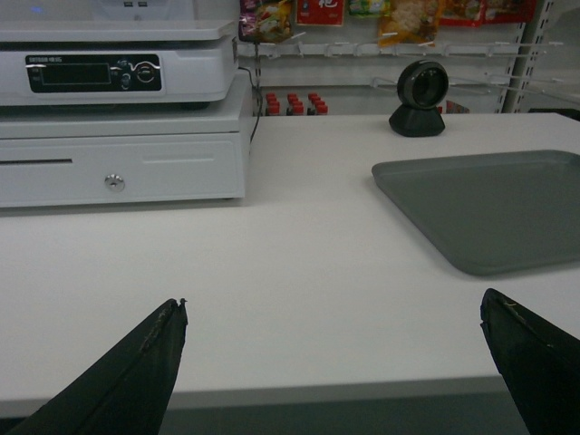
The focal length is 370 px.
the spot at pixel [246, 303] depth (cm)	31.2
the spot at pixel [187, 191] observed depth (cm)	44.1
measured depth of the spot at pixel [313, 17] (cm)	115.7
